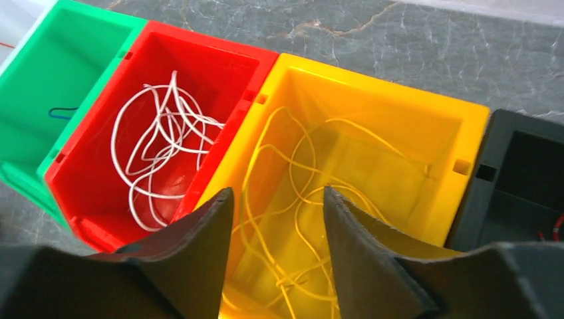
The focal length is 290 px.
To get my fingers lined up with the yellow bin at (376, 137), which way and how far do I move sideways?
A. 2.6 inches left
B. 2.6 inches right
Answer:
B
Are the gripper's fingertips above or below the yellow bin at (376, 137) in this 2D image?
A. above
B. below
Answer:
B
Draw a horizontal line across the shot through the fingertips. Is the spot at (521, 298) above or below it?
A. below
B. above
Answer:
A
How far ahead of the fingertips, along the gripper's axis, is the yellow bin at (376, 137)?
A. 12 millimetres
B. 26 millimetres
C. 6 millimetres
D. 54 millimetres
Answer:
D
